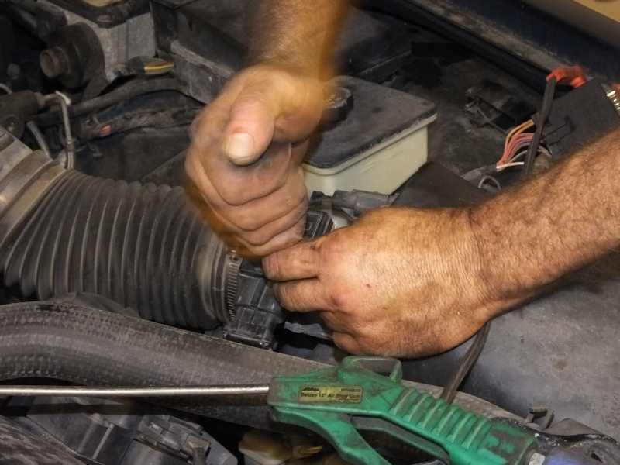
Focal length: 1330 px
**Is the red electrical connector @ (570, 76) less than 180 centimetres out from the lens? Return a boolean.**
true

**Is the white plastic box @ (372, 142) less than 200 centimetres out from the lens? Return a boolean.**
true

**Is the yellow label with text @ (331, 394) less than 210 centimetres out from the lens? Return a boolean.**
true

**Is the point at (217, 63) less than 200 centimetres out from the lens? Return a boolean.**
true

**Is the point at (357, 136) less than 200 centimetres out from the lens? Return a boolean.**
true

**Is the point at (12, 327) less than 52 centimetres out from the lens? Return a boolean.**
false

